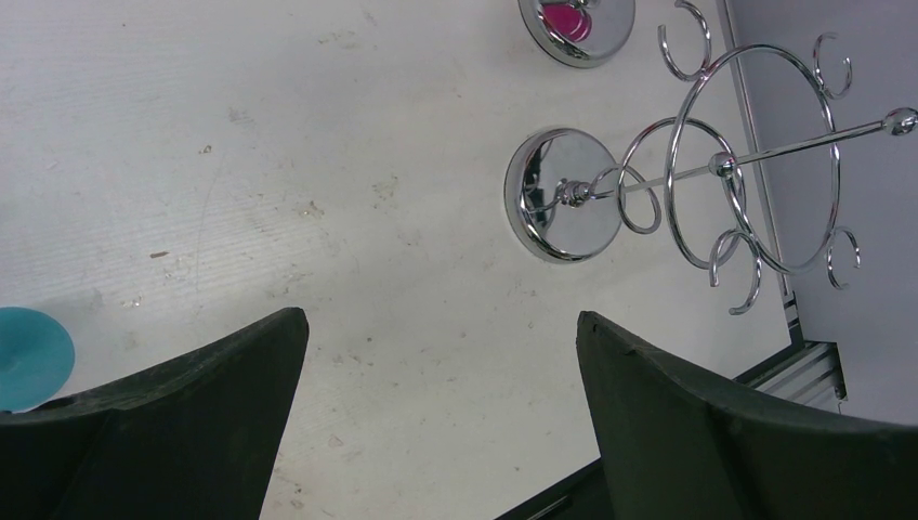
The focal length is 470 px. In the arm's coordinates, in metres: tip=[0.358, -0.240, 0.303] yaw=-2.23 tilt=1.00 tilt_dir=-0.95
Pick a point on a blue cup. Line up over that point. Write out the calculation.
Blue cup: at (36, 343)
Going straight down, the gripper lands at: (317, 300)
Offset right in the image ≈ -0.197 m
Offset up in the image ≈ -0.031 m
Image right, in the arm's axes = (cos(yaw), sin(yaw)) = (cos(-2.23), sin(-2.23)) = (-0.612, -0.790)
Image up, in the arm's axes = (-sin(yaw), cos(yaw)) = (0.790, -0.612)
Move = offset right × image right + offset up × image up = -0.197 × (-0.612, -0.790) + (-0.031) × (0.790, -0.612) = (0.096, 0.175) m
Target = tip + move = (0.358, -0.240) + (0.096, 0.175) = (0.454, -0.065) m
Distance to move = √(0.096² + 0.175²) = 0.200 m
Lined up already (within 0.02 m)? 0.200 ≥ 0.02, so no
